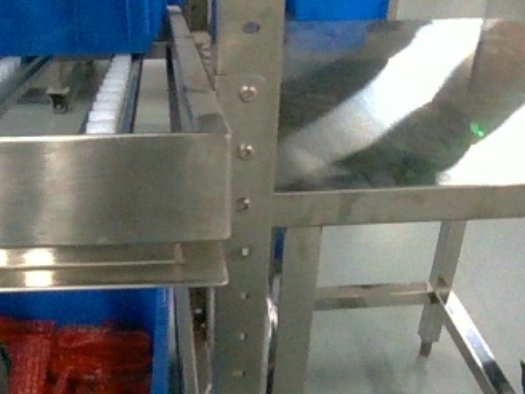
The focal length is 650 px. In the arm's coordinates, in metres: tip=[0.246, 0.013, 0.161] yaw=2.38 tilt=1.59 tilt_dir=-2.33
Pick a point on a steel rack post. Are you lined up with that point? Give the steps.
Steel rack post: pixel (251, 185)
Where the gripper would land if lowered vertically: below the image
Error right in the image ≈ 0.020 m
Error up in the image ≈ 0.399 m
Image right, in the arm's axes = (cos(yaw), sin(yaw)) = (cos(2.38), sin(2.38)) = (-0.724, 0.690)
Image up, in the arm's axes = (-sin(yaw), cos(yaw)) = (-0.690, -0.724)
Move = error right × image right + error up × image up = 0.020 × (-0.724, 0.690) + 0.399 × (-0.690, -0.724) = (-0.290, -0.275) m
Target = tip + move = (0.246, 0.013) + (-0.290, -0.275) = (-0.044, -0.262) m
Length of the move = √((-0.290)² + (-0.275)²) = 0.400 m
Lined up (within 0.02 m)? 0.400 ≥ 0.02, so no
